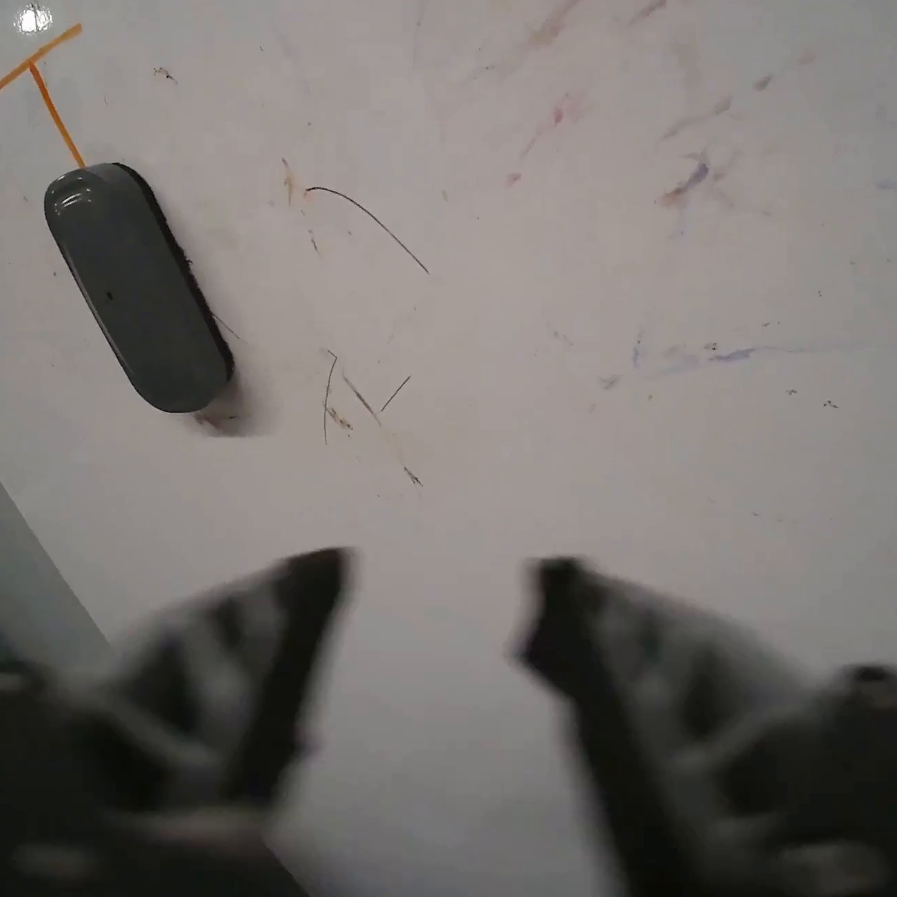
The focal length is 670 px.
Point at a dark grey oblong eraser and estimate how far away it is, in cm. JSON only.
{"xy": [124, 256], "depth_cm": 29.3}
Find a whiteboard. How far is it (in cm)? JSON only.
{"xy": [804, 123], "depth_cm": 18.8}
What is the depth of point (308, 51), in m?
0.24
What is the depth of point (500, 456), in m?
0.30
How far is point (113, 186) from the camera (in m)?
0.28
